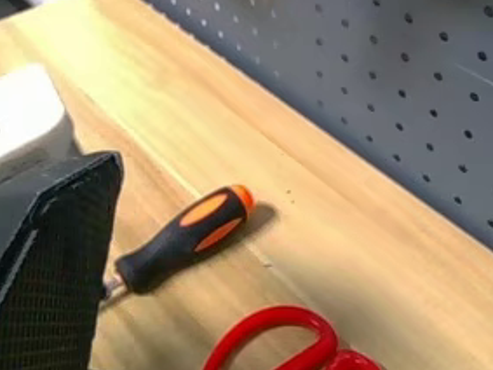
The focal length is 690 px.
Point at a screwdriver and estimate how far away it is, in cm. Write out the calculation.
Pixel: (209, 220)
Endpoints: (164, 229), (190, 264)
Apparent size = √((190 − 164)² + (264 − 229)²) = 44 px
Physical size ≈ 2.4 cm
Distance from the camera = focal length × physical size ÷ apparent size = 690 × 2.4 ÷ 44 = 37.6 cm
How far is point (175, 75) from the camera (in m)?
0.530
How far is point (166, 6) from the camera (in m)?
0.619
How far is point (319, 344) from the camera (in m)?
0.333
